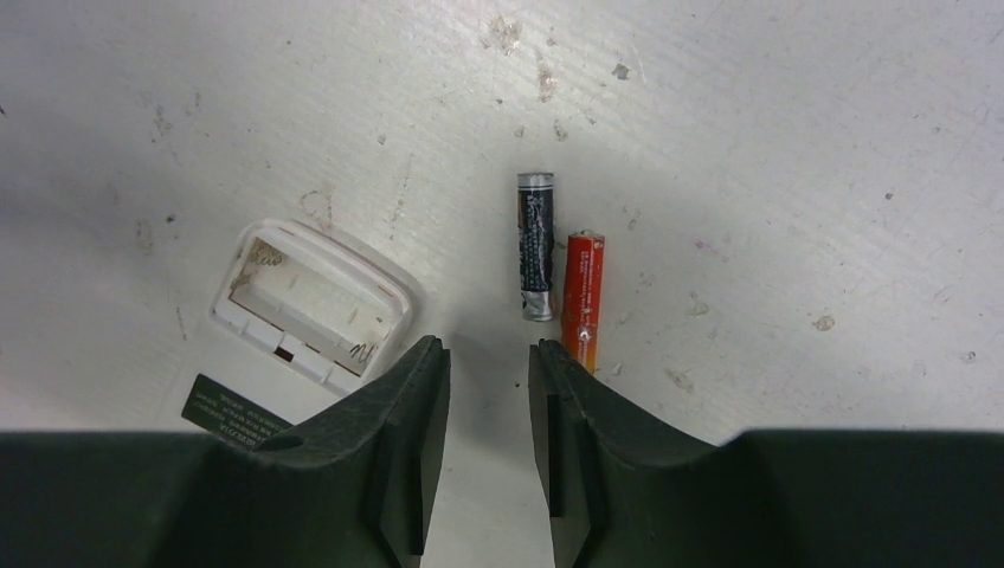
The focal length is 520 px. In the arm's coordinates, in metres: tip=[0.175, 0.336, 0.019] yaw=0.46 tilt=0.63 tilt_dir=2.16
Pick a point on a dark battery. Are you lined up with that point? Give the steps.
Dark battery: at (534, 182)
Spot straight below the gripper: (491, 333)
Error right in the image ≈ 0.013 m
Error up in the image ≈ 0.046 m
Image right, in the arm's axes = (cos(yaw), sin(yaw)) = (cos(0.46), sin(0.46)) = (0.896, 0.444)
Image up, in the arm's axes = (-sin(yaw), cos(yaw)) = (-0.444, 0.896)
Move = error right * image right + error up * image up = 0.013 * (0.896, 0.444) + 0.046 * (-0.444, 0.896) = (-0.009, 0.047) m
New position = tip + move = (0.175, 0.336) + (-0.009, 0.047) = (0.166, 0.383) m
Length of the move = sqrt((-0.009)^2 + 0.047^2) = 0.048 m
Lined up (within 0.02 m)? 0.048 >= 0.02, so no
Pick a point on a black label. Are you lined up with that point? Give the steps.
Black label: at (218, 408)
Spot straight below the gripper: (491, 333)
Error right in the image ≈ -0.082 m
Error up in the image ≈ -0.021 m
Image right, in the arm's axes = (cos(yaw), sin(yaw)) = (cos(0.46), sin(0.46)) = (0.896, 0.444)
Image up, in the arm's axes = (-sin(yaw), cos(yaw)) = (-0.444, 0.896)
Move = error right * image right + error up * image up = -0.082 * (0.896, 0.444) + (-0.021) * (-0.444, 0.896) = (-0.064, -0.055) m
New position = tip + move = (0.175, 0.336) + (-0.064, -0.055) = (0.111, 0.281) m
Length of the move = sqrt((-0.064)^2 + (-0.055)^2) = 0.084 m
Lined up (within 0.02 m)? 0.084 >= 0.02, so no
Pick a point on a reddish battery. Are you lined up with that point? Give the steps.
Reddish battery: at (584, 272)
Spot straight below the gripper: (491, 333)
Error right in the image ≈ 0.026 m
Error up in the image ≈ 0.022 m
Image right, in the arm's axes = (cos(yaw), sin(yaw)) = (cos(0.46), sin(0.46)) = (0.896, 0.444)
Image up, in the arm's axes = (-sin(yaw), cos(yaw)) = (-0.444, 0.896)
Move = error right * image right + error up * image up = 0.026 * (0.896, 0.444) + 0.022 * (-0.444, 0.896) = (0.014, 0.031) m
New position = tip + move = (0.175, 0.336) + (0.014, 0.031) = (0.189, 0.367) m
Length of the move = sqrt(0.014^2 + 0.031^2) = 0.034 m
Lined up (within 0.02 m)? 0.034 >= 0.02, so no
